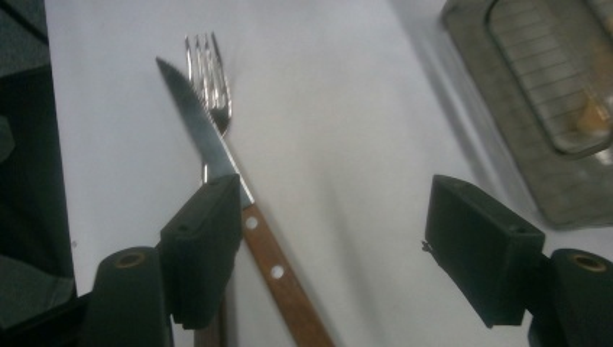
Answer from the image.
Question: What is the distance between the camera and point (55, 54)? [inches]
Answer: Roughly 7.8 in.

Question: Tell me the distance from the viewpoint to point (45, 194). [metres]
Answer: Roughly 0.244 m from the viewpoint.

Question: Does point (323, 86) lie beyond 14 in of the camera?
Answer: no

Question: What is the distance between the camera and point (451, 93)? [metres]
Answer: 0.190 m.

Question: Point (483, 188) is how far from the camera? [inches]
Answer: Its depth is about 6.9 in.

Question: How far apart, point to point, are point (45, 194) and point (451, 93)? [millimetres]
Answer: Close to 305 mm.

